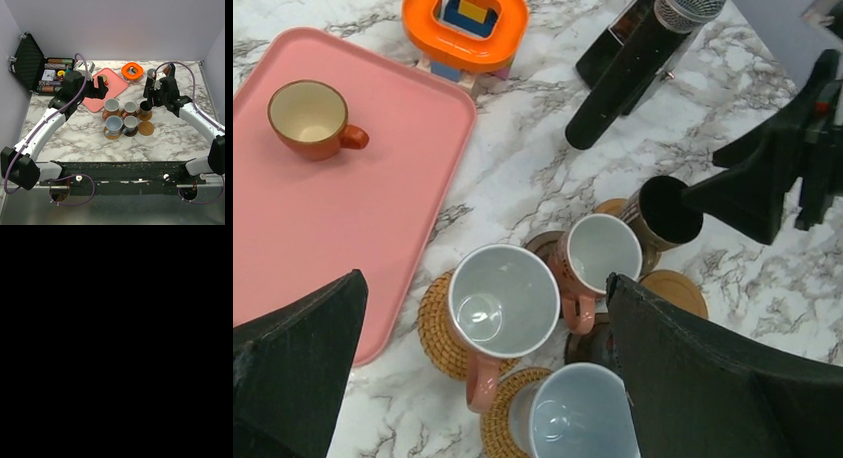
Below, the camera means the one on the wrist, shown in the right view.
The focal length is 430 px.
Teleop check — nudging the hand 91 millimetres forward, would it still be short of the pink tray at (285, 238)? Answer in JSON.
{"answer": true}
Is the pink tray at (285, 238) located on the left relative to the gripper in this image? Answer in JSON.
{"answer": true}
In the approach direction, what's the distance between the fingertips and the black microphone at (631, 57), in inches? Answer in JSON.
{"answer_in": 10.7}
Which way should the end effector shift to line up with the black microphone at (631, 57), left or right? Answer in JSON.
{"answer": "right"}
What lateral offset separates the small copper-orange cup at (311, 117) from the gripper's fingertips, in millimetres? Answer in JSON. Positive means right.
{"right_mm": -161}
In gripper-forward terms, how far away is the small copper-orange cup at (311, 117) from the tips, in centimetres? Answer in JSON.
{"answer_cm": 23.0}
